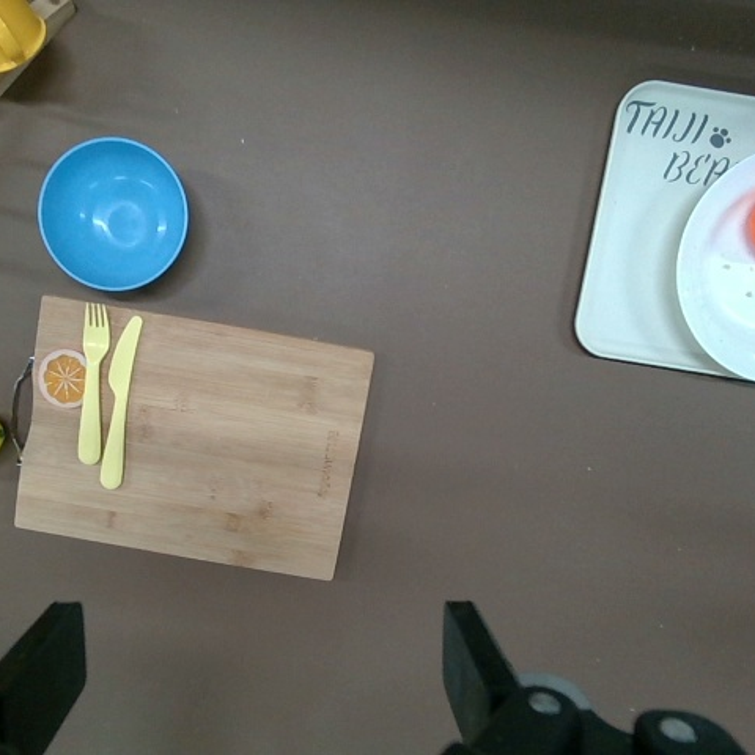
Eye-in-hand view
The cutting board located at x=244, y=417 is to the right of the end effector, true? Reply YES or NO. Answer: NO
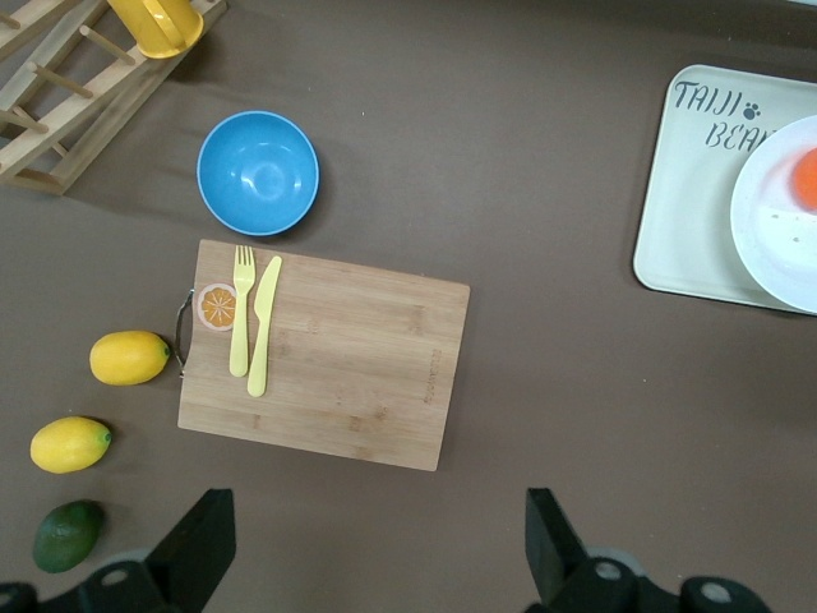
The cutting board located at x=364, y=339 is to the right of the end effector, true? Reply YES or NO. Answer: NO
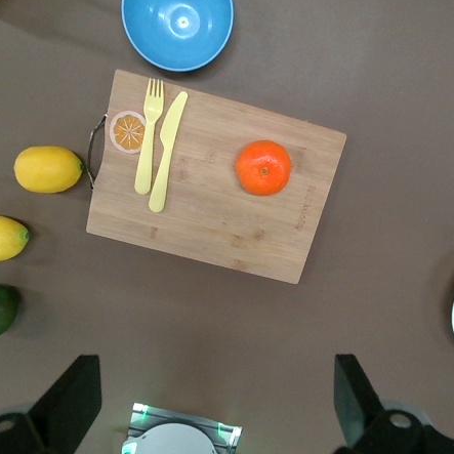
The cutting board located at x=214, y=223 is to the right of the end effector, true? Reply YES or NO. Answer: NO
